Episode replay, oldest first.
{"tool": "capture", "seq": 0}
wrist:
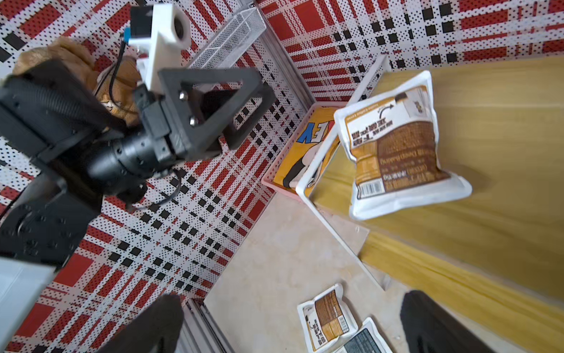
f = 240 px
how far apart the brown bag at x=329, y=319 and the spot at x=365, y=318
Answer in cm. About 7.1 centimetres.
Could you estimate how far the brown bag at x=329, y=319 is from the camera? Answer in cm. About 49.3 centimetres.
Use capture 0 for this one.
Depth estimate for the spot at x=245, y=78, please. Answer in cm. About 20.8 centimetres.
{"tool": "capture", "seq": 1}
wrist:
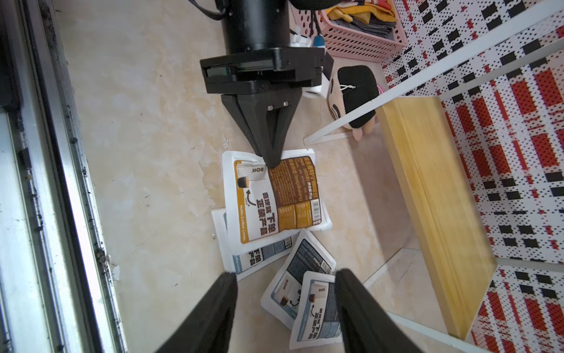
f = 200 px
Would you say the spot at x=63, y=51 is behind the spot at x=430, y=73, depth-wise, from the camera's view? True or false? True.
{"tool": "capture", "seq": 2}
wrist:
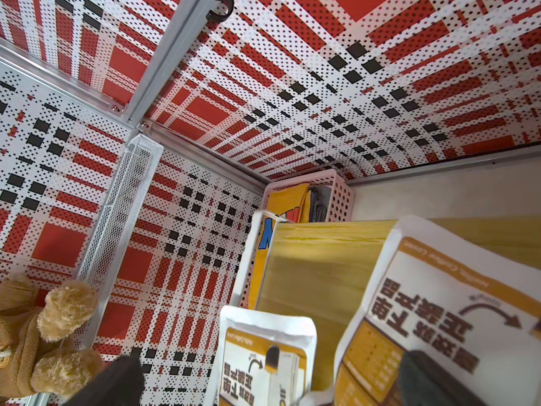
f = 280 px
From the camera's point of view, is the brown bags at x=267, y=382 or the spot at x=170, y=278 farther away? The spot at x=170, y=278.
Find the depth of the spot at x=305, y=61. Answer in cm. About 39.9 centimetres.
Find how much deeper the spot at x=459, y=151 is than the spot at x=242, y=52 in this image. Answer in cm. About 11.5 centimetres.
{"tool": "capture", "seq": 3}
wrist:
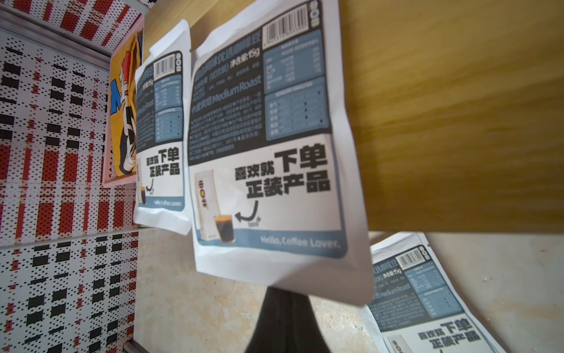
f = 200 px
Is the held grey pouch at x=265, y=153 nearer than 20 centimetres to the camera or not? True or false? True.
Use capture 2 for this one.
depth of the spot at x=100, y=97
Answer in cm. About 59.3 centimetres.
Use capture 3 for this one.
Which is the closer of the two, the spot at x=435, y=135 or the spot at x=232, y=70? The spot at x=435, y=135.
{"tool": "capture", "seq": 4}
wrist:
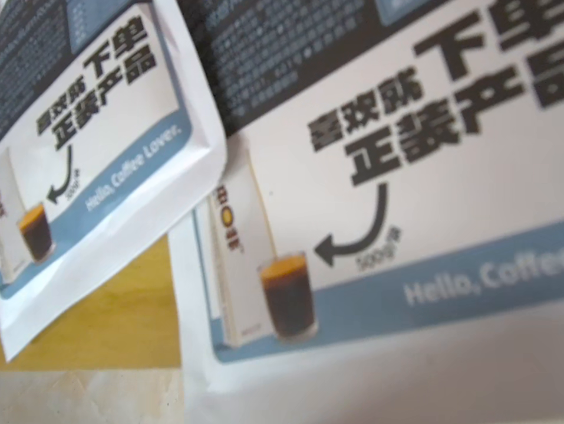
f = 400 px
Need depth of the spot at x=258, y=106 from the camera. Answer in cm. About 8.7 centimetres.
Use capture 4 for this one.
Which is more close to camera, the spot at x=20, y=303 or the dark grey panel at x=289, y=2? The dark grey panel at x=289, y=2.
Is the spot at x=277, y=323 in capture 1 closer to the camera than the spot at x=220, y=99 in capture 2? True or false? True.
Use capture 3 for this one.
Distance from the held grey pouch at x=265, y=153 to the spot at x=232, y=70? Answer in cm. About 4.8 centimetres.
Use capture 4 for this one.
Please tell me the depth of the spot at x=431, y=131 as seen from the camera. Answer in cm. About 6.5 centimetres.
